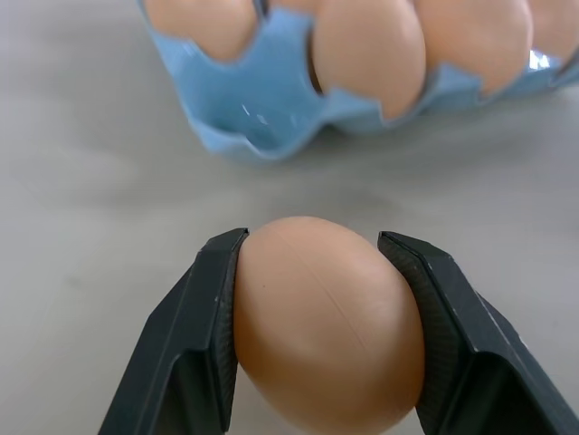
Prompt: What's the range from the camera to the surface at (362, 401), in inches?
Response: 2.5 inches

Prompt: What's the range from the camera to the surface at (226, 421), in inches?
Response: 2.6 inches

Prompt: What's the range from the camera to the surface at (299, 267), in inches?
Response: 2.9 inches

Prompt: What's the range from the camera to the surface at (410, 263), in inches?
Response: 3.1 inches

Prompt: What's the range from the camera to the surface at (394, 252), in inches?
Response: 3.4 inches

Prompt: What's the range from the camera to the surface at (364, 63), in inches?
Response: 4.4 inches

